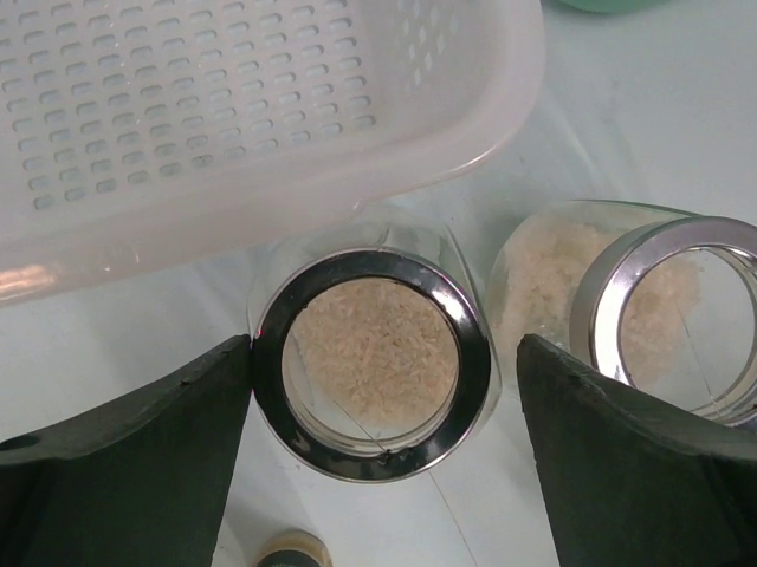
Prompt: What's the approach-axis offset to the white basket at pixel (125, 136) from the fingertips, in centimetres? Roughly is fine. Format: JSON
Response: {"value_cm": 13}

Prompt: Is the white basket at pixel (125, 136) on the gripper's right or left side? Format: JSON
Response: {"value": "left"}

